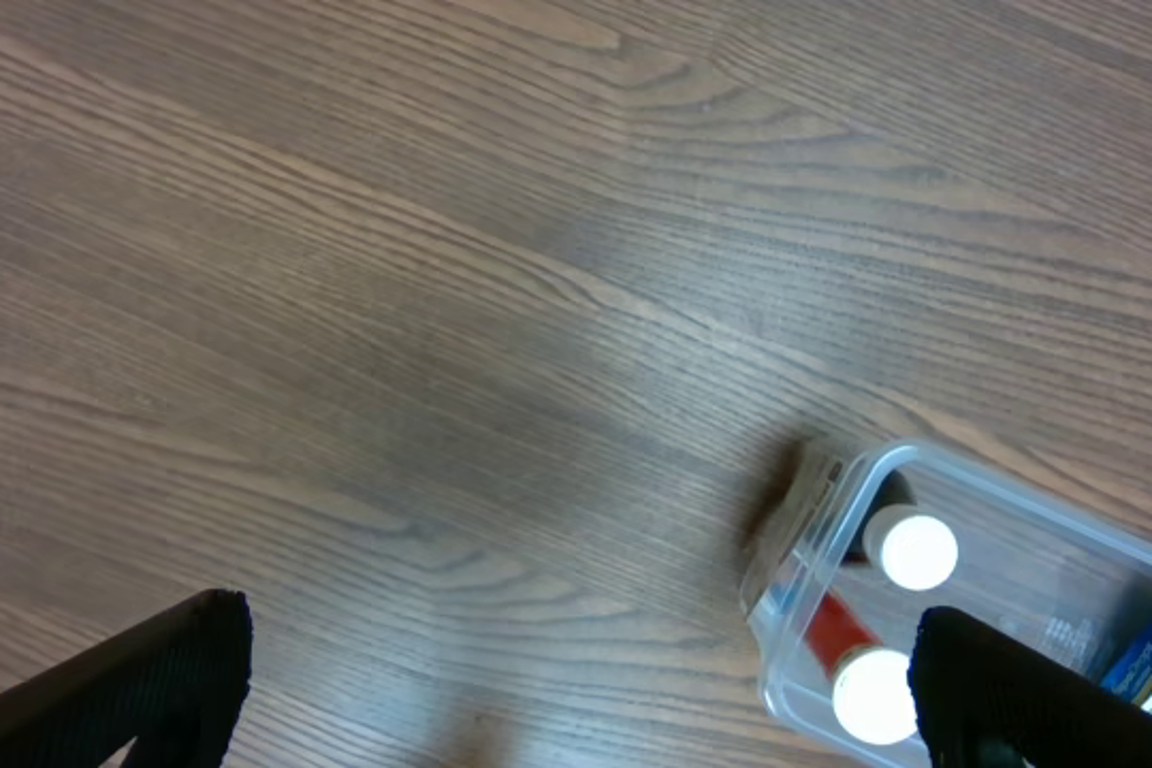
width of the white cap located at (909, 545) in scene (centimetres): 3
